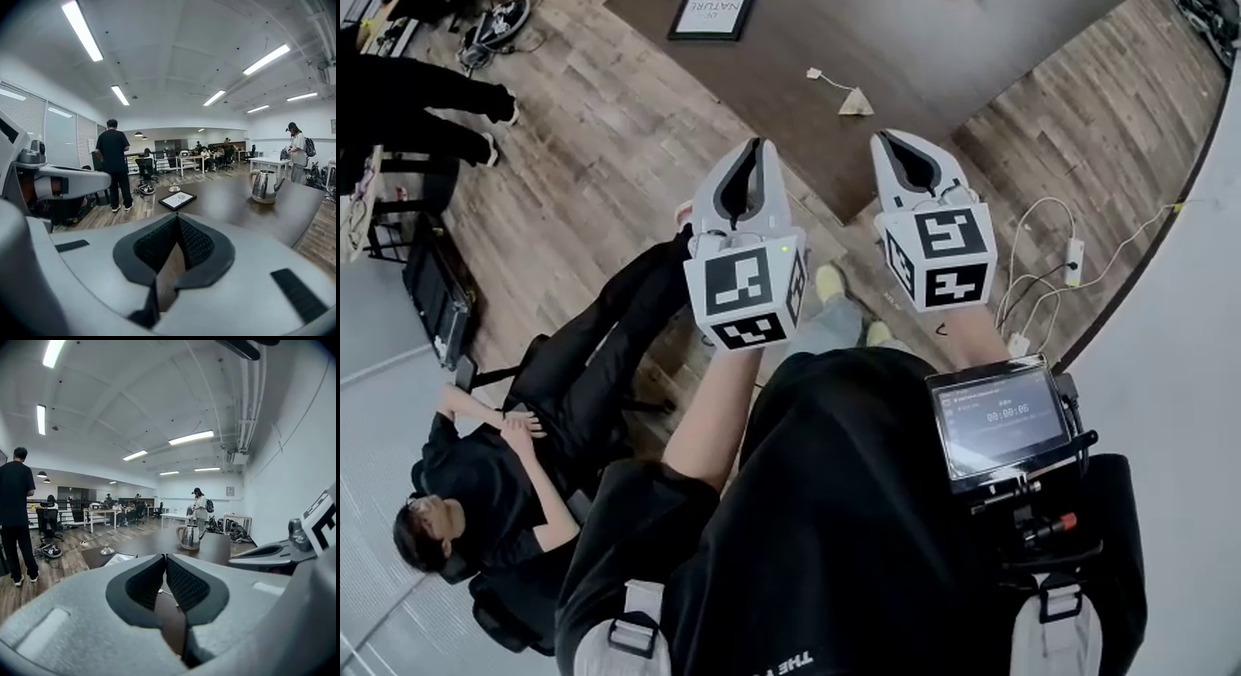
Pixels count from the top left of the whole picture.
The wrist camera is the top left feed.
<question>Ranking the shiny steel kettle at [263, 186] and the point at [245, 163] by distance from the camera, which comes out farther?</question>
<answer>point at [245, 163]</answer>
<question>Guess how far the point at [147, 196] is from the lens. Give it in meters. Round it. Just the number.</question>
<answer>2.44</answer>
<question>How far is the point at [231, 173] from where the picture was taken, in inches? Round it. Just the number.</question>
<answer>135</answer>
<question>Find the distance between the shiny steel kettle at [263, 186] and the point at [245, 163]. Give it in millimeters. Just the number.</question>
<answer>6008</answer>
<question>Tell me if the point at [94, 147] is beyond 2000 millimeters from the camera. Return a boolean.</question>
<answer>True</answer>
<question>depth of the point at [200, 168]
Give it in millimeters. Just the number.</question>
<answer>4426</answer>
